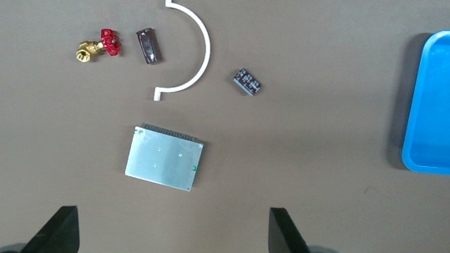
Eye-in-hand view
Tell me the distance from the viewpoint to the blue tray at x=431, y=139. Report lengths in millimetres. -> That's 623 millimetres.
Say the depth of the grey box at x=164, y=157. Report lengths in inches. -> The camera is 24.0 inches from the grey box at x=164, y=157.
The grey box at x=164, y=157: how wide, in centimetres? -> 13.2 centimetres wide.
